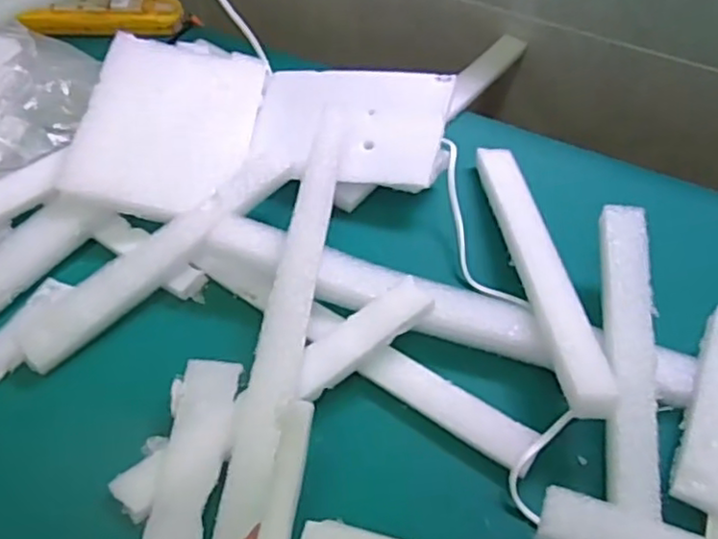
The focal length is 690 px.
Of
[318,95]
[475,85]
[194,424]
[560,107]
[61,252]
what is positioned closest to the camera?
[194,424]

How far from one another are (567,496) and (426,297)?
159mm

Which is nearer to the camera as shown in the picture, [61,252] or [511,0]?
[61,252]

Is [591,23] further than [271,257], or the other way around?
[591,23]

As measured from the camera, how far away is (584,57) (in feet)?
2.549

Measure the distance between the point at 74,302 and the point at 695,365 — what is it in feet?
1.465

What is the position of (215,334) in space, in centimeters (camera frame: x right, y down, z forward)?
(-10.9, 5.0, 52.2)

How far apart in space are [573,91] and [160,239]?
525mm

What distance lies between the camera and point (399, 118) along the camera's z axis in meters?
0.623

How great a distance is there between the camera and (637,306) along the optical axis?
0.484 meters

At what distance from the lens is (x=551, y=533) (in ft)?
1.294

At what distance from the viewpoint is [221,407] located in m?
0.445

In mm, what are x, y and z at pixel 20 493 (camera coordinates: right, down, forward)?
(-217, 144, 441)

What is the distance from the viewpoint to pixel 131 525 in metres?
0.420

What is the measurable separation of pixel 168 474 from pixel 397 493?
0.146 m

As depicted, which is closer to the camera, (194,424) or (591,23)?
(194,424)

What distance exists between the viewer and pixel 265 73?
0.682 m

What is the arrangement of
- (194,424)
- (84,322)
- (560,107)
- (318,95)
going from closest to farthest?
(194,424), (84,322), (318,95), (560,107)

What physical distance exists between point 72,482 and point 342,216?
29.7cm

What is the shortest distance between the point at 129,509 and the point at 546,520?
25.0 cm

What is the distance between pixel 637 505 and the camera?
16.30 inches

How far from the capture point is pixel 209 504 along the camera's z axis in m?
0.412

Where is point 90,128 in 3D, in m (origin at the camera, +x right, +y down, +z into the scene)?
(-0.222, -0.117, 0.571)
